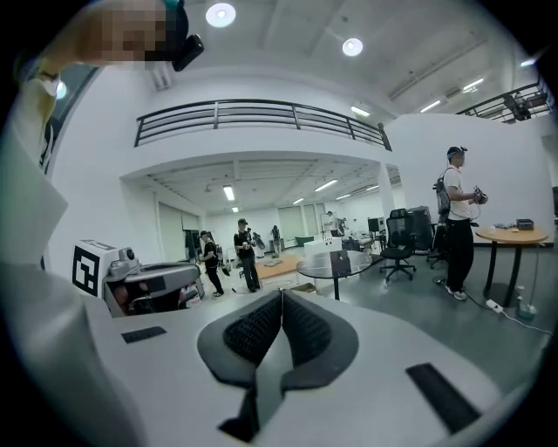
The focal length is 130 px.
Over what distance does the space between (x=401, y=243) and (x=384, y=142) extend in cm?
336.1

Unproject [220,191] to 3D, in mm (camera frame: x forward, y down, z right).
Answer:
(4046, -1084, -2067)

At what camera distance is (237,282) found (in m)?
3.658

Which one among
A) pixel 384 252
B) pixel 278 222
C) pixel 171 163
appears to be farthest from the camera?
pixel 278 222

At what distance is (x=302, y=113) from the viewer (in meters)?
2.328

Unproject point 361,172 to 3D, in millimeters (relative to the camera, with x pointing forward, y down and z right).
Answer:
(3947, -1780, 2689)

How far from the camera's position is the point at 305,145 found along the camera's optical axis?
2.167 metres

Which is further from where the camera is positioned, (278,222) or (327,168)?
(278,222)

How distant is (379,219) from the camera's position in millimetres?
3616

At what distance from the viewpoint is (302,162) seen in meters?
3.102

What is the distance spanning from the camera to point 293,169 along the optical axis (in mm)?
3408

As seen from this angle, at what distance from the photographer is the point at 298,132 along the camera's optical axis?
212.8 centimetres

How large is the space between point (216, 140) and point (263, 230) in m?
4.966

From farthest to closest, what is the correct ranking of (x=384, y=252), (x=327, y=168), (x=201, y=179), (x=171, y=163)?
(x=327, y=168)
(x=201, y=179)
(x=384, y=252)
(x=171, y=163)

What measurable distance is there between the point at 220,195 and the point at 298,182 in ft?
9.256

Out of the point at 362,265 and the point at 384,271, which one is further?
the point at 384,271

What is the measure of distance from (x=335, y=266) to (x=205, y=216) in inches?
249.56

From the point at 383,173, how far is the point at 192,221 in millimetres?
6992

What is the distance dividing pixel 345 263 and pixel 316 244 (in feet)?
13.442

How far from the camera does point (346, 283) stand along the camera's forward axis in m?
2.230

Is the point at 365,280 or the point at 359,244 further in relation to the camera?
the point at 359,244

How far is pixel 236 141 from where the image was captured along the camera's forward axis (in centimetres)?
181.8

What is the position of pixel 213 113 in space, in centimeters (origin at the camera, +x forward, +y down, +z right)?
(181.7, -203.9, -127.3)
